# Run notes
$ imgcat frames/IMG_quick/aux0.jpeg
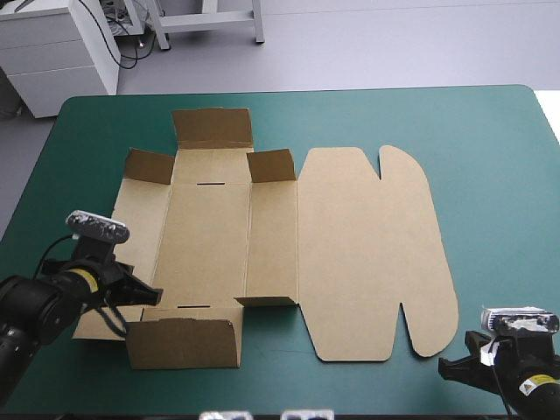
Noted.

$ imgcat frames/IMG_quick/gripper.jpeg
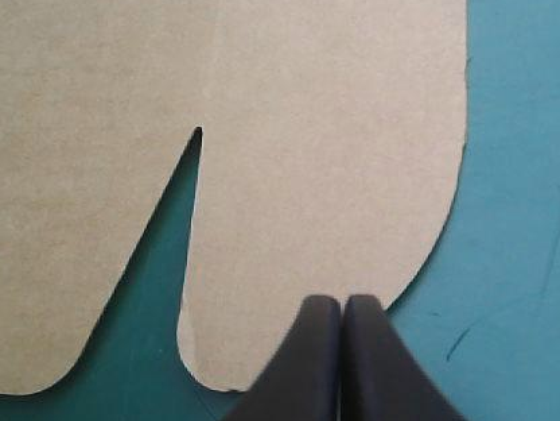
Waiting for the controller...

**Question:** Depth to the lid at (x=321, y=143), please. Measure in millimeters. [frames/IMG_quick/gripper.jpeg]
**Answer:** 241

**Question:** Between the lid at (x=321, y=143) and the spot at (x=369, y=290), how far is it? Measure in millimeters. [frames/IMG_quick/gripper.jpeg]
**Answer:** 57

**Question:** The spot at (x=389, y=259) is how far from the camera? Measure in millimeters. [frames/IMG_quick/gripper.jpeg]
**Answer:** 223

